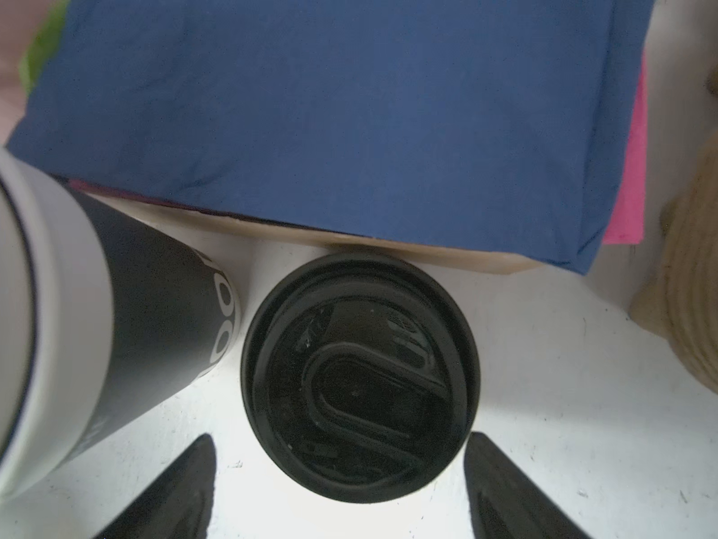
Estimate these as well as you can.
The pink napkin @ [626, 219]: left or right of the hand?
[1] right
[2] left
1
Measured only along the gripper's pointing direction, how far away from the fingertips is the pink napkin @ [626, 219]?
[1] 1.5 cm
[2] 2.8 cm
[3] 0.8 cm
2
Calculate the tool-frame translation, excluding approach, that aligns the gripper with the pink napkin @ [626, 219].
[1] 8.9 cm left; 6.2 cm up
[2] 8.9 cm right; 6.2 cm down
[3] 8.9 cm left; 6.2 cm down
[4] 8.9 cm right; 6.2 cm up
4
